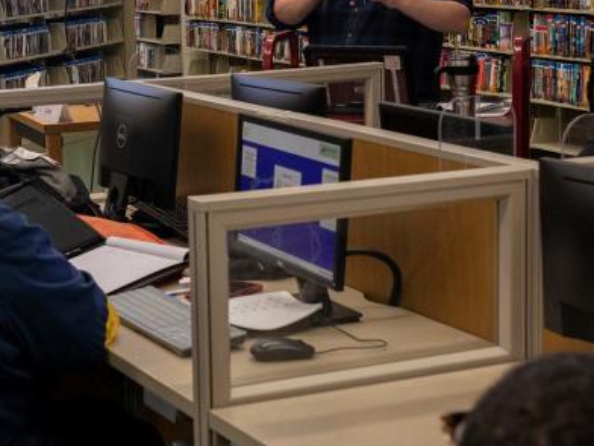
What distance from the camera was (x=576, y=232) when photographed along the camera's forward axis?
237cm

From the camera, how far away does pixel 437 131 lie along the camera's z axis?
3322 millimetres

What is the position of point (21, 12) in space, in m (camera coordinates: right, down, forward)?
(-2.15, -1.64, 11.11)

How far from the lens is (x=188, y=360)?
9.02ft

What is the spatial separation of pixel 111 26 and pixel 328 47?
26.3ft

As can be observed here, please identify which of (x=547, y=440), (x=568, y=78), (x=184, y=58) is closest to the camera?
(x=547, y=440)

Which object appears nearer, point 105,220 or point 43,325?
point 43,325

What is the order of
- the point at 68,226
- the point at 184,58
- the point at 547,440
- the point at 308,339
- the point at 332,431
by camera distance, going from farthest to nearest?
the point at 184,58
the point at 68,226
the point at 308,339
the point at 332,431
the point at 547,440

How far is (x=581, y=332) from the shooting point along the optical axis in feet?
7.94

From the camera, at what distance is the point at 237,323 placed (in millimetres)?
2880

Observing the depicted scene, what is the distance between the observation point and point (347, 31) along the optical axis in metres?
5.26

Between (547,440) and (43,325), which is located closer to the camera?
(547,440)

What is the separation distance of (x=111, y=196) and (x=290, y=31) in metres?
1.68

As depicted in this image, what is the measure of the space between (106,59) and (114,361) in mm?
9824

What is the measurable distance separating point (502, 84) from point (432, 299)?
5310mm

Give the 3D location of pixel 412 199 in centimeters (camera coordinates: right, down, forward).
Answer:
(21, -4, 254)

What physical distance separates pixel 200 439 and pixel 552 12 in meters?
5.49

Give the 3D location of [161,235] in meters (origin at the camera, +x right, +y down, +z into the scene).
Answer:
(-0.37, 0.03, 3.89)

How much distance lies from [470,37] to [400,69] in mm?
3835

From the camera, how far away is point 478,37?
8.15 metres

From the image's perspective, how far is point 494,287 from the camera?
107 inches

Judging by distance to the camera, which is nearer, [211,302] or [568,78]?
[211,302]

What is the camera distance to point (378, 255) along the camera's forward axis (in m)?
3.11
